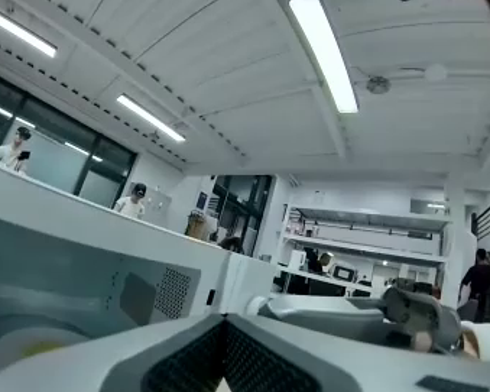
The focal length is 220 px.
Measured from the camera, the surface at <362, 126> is 2.43 meters away.
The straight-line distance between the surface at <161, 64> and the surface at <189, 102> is 0.67 meters.
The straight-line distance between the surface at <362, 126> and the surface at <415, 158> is 0.95 meters.
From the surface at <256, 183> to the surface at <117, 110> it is 2.80 meters.
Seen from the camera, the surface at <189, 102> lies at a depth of 2.78 meters.
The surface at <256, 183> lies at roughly 4.26 meters from the camera.
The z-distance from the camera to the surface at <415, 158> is 2.56 meters.
